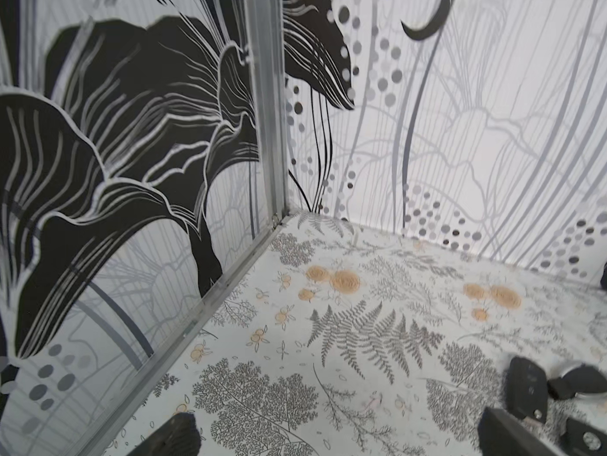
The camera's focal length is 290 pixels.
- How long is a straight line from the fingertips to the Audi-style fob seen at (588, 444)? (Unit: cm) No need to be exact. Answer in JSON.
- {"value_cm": 30}
